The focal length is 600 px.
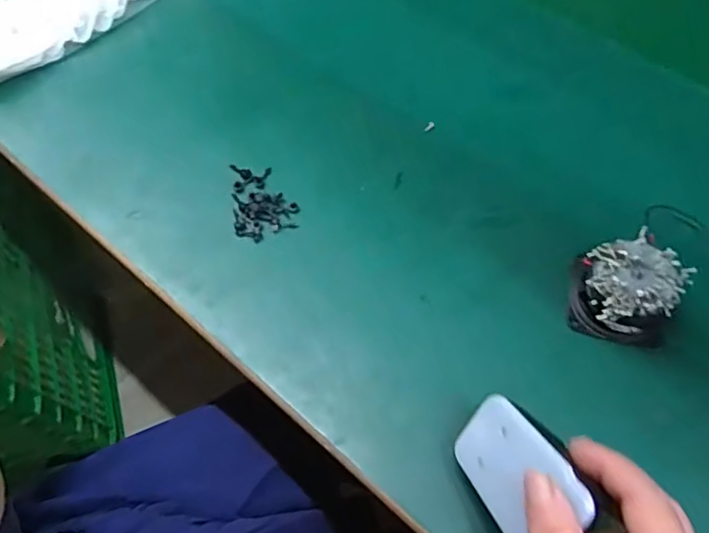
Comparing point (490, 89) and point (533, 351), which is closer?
point (533, 351)

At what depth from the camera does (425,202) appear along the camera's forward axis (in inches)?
15.45

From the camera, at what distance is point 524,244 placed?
37.5cm

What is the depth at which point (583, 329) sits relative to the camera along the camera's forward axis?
349 mm

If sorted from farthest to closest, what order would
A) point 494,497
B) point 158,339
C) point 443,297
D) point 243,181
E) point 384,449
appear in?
point 158,339
point 243,181
point 443,297
point 384,449
point 494,497

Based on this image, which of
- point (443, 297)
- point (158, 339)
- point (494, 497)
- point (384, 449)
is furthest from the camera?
point (158, 339)

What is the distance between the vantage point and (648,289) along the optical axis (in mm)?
319

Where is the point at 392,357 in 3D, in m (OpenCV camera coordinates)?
(0.022, 0.054, 0.351)

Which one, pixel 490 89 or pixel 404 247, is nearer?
pixel 404 247

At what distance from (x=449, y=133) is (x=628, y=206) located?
0.406 feet

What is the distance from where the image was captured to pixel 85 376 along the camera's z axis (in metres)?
0.979

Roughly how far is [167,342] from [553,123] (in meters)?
0.893

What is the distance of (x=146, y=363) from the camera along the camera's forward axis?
111.4 centimetres

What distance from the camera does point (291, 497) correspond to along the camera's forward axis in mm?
480

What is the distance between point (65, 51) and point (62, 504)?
13.21 inches

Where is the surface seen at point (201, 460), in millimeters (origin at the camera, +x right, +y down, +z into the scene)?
(-122, 155, 473)

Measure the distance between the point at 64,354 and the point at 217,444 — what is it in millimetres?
560

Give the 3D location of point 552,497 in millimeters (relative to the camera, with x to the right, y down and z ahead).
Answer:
(80, 94, 245)

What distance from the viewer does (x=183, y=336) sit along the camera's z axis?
112.5 centimetres

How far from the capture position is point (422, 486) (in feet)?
1.035

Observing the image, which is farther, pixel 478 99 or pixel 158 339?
pixel 158 339

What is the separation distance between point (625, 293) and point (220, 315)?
8.90 inches

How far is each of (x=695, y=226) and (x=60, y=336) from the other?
898 mm
